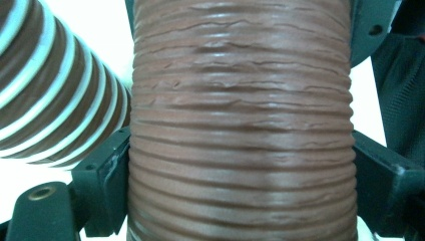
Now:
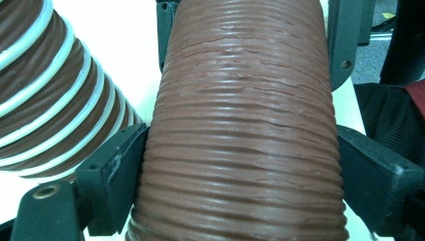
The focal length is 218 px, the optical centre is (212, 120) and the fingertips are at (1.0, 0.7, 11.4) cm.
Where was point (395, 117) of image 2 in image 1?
[407, 72]
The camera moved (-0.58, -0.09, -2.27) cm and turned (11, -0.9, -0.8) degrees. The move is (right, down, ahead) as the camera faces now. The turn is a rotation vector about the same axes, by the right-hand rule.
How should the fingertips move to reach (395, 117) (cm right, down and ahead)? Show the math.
In image 1: (407, 72)
Lens distortion: small
Corrected for the turn = (407, 72) rotated by (-11, 0.9, 0.8) degrees = (409, 117)
Parallax in x = 409 − 395 = 14 px
Pixels from centre = 409 − 212 = 197 px
Depth = (focal length × move right − pixels from centre × move ahead) ÷ parallax = (218 × (-0.58) − 197 × (-2.27)) ÷ 14 = (-126.44 − (-447.19)) ÷ 14 = 320.75 ÷ 14 = 22.9 cm
Right of the camera ≈ 19.4 cm
Down from the camera ≈ -0.3 cm
From the fingertips = (right, down, depth) − fingertips = (19.4, -0.3, 22.9) − (1.0, 0.7, 11.4) = (18.4, -1.0, 11.5) cm
Would closing now pinch that exact spot? no
